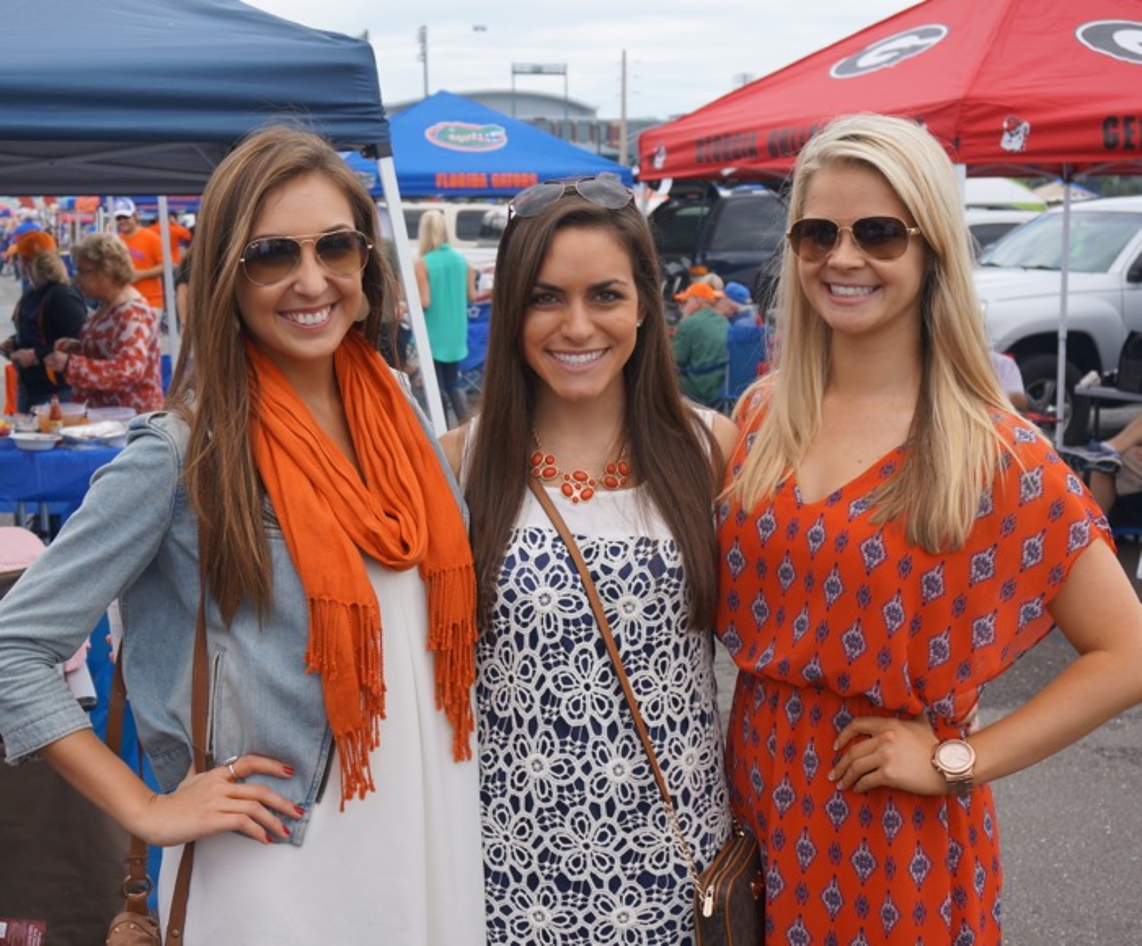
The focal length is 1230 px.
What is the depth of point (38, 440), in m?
5.90
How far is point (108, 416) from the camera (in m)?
6.78
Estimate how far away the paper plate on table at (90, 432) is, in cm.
614.1
